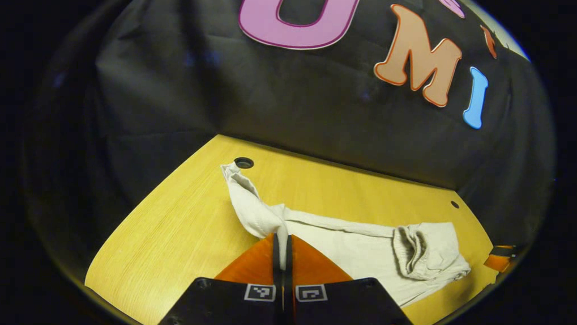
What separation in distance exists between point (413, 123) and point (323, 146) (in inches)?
11.91

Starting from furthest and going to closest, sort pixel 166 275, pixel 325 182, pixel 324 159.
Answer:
pixel 324 159 > pixel 325 182 > pixel 166 275

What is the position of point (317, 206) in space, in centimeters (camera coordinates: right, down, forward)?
(6.3, 10.7, 37.2)

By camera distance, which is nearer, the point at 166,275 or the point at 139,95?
the point at 166,275

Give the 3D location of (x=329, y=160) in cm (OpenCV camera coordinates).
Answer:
(13.4, -0.6, 57.7)

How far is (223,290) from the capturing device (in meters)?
0.060

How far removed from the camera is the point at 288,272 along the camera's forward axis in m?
0.088

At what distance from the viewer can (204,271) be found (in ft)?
0.609

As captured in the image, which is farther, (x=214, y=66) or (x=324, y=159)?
(x=324, y=159)

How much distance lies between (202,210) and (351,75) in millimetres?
472

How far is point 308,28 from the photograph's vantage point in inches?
12.28

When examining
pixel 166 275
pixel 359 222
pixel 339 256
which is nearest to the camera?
pixel 166 275

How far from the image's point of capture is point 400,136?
1.567ft

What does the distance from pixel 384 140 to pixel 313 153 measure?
0.750 feet

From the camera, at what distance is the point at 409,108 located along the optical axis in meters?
0.419

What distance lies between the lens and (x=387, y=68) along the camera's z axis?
1.171 ft

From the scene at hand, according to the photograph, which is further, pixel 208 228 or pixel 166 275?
pixel 208 228

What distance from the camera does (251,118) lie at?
498 mm

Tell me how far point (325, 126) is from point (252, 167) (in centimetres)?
23.8

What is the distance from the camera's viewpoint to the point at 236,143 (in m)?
0.554

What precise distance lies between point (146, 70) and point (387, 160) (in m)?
0.811

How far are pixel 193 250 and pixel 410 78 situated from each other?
25.14 inches

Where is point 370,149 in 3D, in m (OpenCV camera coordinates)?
(0.256, -0.045, 0.523)
